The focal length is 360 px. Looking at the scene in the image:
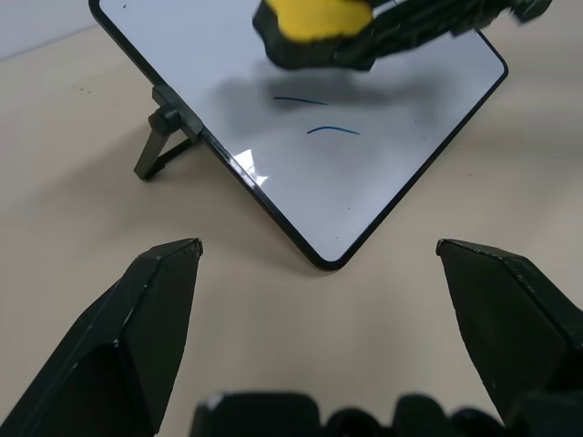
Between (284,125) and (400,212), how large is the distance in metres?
0.095

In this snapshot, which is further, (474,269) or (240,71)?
(240,71)

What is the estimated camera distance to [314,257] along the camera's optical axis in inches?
7.46

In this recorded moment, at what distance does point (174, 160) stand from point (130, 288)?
0.641 ft

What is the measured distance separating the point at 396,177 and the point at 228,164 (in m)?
0.108

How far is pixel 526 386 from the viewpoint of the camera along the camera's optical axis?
6.7 centimetres

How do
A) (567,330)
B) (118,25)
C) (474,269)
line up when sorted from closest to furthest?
(567,330) → (474,269) → (118,25)

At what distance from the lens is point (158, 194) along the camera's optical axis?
0.757ft

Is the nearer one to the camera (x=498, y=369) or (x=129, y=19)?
(x=498, y=369)

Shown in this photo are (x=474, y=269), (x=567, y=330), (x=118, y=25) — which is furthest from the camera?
(x=118, y=25)

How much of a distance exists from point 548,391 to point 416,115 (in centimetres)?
21.4

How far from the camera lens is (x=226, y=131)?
0.609ft

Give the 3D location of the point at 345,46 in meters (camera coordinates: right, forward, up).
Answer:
(0.027, 0.179, 0.087)

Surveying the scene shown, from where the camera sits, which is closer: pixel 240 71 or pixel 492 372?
pixel 492 372

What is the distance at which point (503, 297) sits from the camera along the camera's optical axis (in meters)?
0.072

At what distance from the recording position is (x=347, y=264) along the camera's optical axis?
20.8 centimetres

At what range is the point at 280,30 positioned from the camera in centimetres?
16.5

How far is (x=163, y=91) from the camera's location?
6.82 inches

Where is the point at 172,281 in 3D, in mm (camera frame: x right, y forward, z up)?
(-26, 78, -14)

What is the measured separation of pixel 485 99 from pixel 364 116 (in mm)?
141

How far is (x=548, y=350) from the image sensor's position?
6.2 centimetres

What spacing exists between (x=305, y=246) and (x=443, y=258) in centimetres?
9.3

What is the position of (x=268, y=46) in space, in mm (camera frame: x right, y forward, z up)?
(-11, 175, 85)
